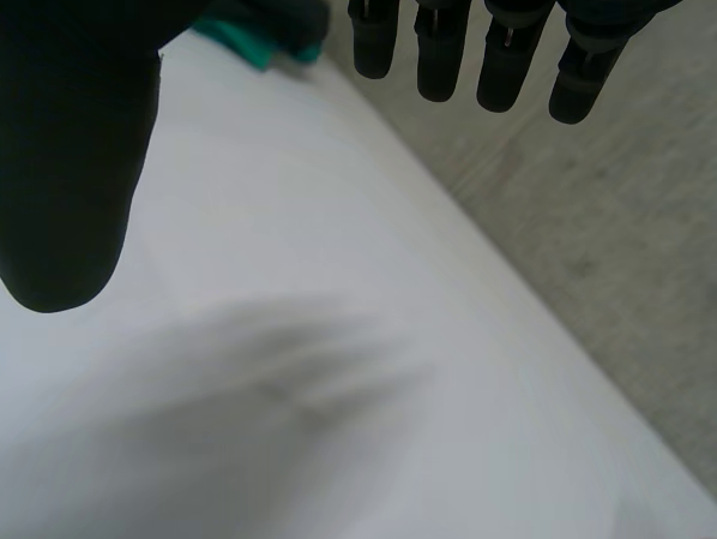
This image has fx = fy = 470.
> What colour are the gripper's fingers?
The gripper's fingers are black.
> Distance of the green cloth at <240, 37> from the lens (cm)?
The depth is 53.4 cm.
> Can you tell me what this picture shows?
A robot hand reaches over a smooth, pale surface and casts a shadow on it, with a blurry green item near the top and a mottled grey floor to the right.
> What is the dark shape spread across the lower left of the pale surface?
A shadow of a hand
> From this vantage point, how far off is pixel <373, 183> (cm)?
57.4 cm or so.
